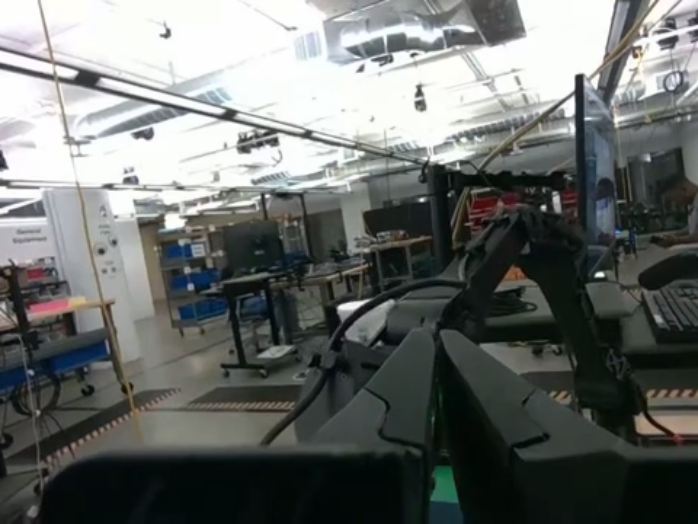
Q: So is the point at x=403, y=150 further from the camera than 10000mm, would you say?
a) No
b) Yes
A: a
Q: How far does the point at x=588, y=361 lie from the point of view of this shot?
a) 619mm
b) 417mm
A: a
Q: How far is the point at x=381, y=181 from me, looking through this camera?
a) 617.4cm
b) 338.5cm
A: a
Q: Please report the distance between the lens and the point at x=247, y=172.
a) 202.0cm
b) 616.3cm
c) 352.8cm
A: b
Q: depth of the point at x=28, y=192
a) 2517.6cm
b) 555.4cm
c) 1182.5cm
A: b
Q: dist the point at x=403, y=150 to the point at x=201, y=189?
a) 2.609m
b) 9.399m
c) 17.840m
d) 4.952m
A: a
